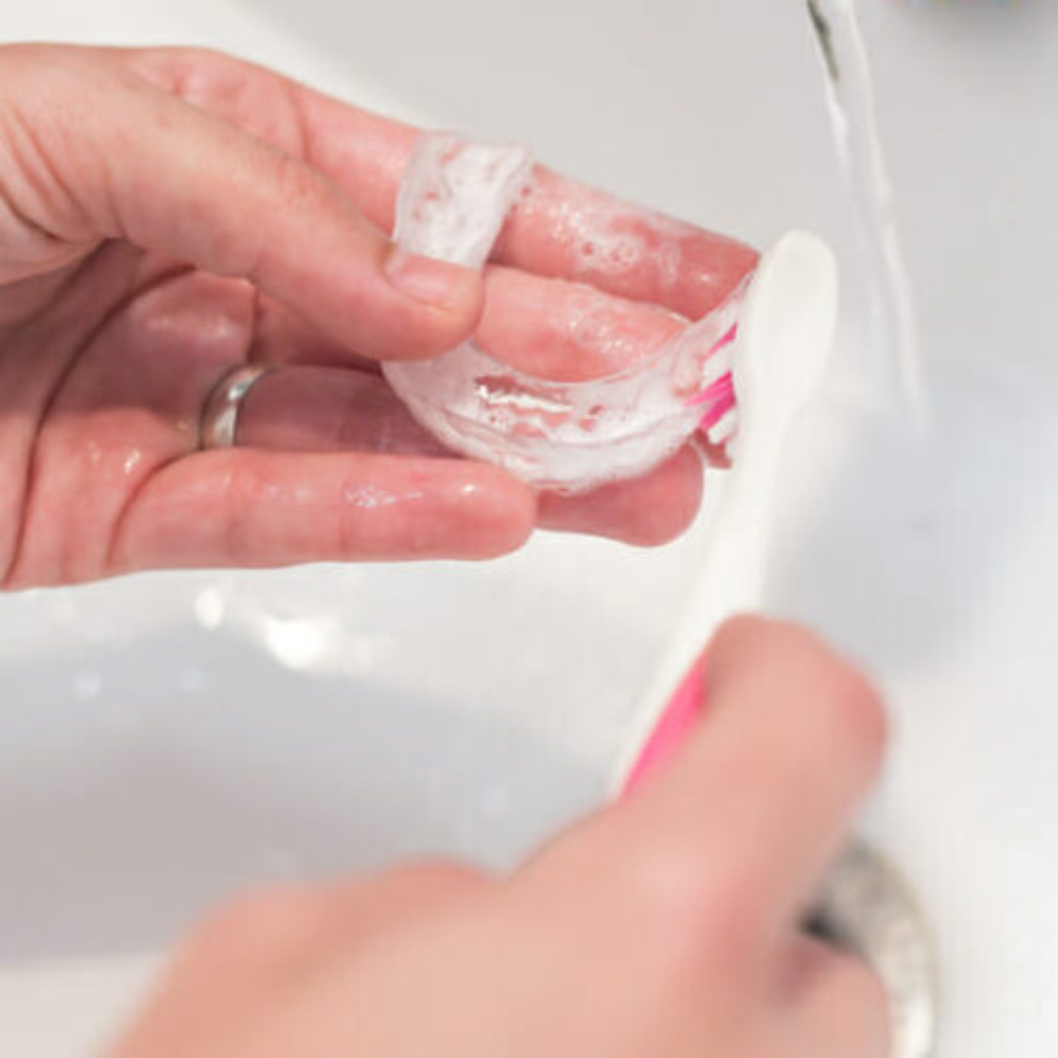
real distance pixel (436,17) to the toothbrush seen at (752,477): 5.4 inches
d_depth(the silver ring seen at (227,405), the toothbrush seen at (752,477)): 1.9 inches
farther from camera (pixel (707,889) vs the clear dental aligner seen at (532,405)): the clear dental aligner seen at (532,405)
direct distance the clear dental aligner seen at (532,405)–the silver ring seen at (227,405): 2.1 inches
the toothbrush head seen at (786,329) depth estimate: 12.9 inches
pixel (436,17) camera range: 16.0 inches
